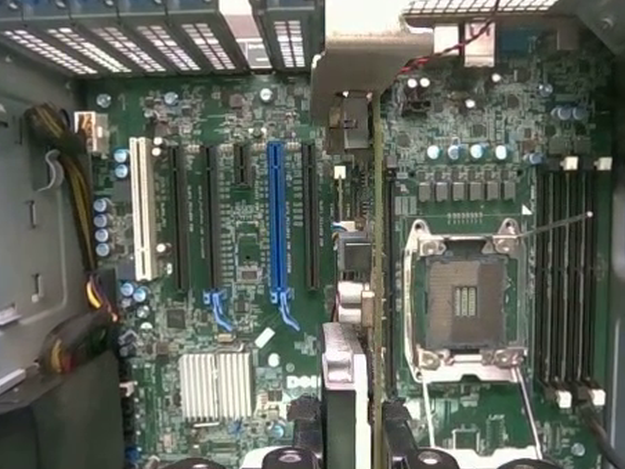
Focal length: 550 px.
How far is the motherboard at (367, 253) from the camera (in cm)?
34.1
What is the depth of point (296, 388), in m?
0.347
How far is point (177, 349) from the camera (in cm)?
34.5
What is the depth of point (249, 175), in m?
0.330
